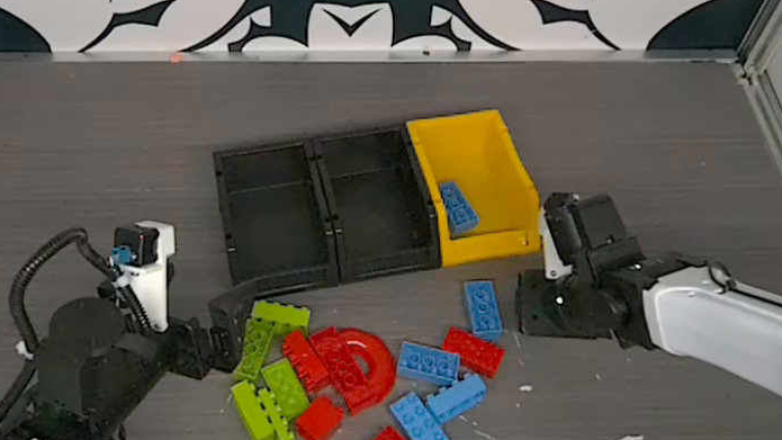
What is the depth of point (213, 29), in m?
1.250
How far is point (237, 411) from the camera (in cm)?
89.6
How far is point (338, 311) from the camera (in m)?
0.984
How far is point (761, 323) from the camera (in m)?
0.571
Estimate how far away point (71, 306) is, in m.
0.663
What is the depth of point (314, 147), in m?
1.036
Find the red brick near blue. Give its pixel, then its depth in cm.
(475, 352), 93.6 cm
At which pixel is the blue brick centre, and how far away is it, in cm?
(415, 361), 93.0 cm
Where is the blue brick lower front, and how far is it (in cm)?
(413, 413), 89.2 cm
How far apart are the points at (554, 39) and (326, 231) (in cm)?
53.5
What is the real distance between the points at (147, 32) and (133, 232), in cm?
58.2
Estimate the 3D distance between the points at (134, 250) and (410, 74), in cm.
63.8
